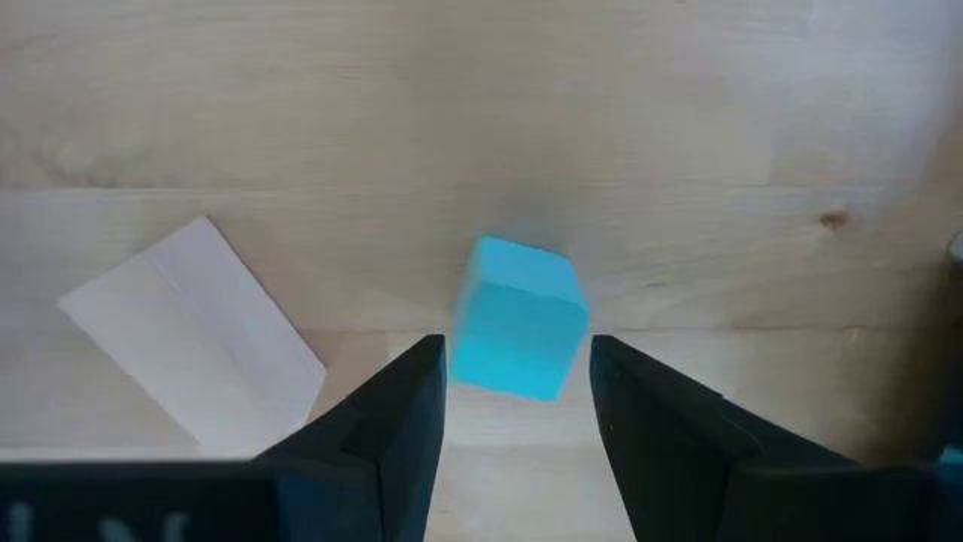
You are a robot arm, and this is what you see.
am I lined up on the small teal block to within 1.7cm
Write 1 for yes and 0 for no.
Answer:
1
